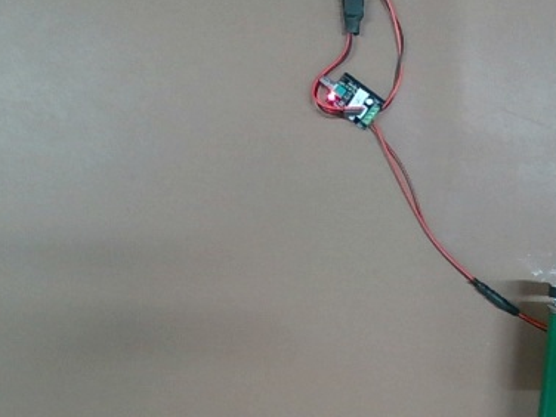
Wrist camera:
The bare table at (x=90, y=243) sits 23.9 inches from the camera.
Pixel (x=249, y=124) sits 23.0 inches from the camera.
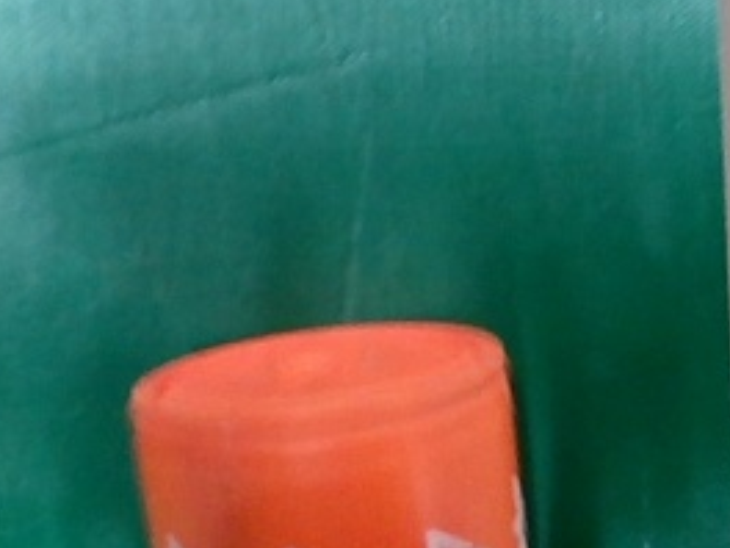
Pixel (x=92, y=336) sits 5.8 inches from the camera.
Pixel (x=532, y=48) sits 5.6 inches from the camera.
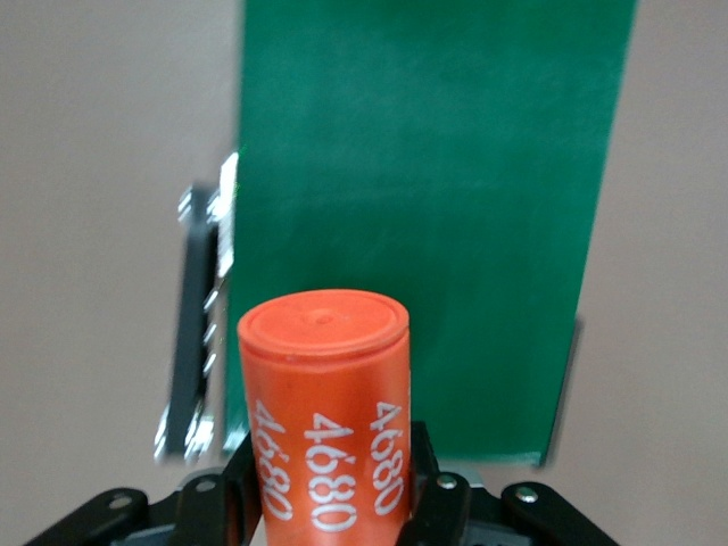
The orange cylinder at (x=328, y=403) sits 4.2 inches from the camera.
Pixel (x=124, y=74) sits 8.7 inches from the camera.
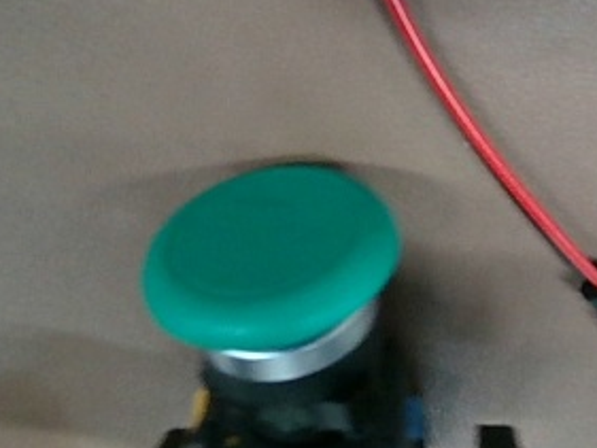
The green-capped button at (x=275, y=255) sits 4.9 inches from the camera.
Pixel (x=26, y=58) sits 5.2 inches from the camera.
